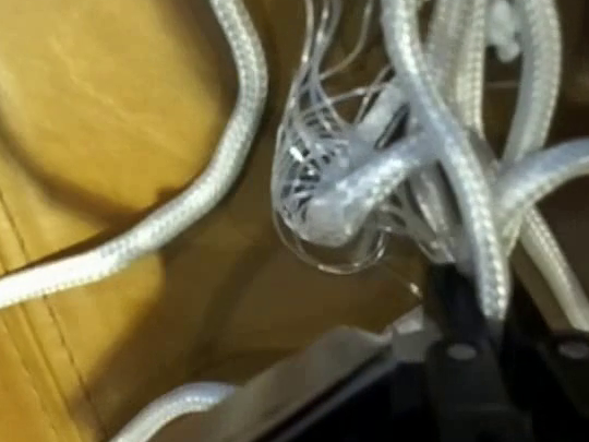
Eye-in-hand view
Report the depth value at the spot at (541, 45). (Unit: mm)
143 mm.
Calculate the distance from the spot at (381, 63) to the spot at (106, 242). (Unit: mm)
73 mm.
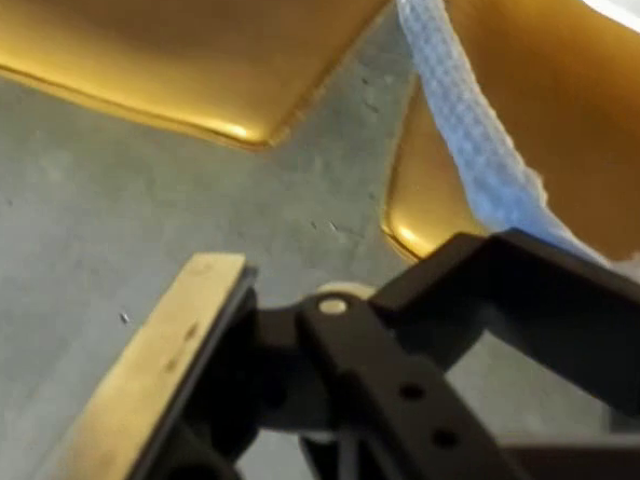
Report the depth value at the spot at (145, 416). (Unit: mm)
98 mm.
Calculate the distance from the spot at (168, 260) to the spot at (302, 391). (Unit: mm)
411 mm.
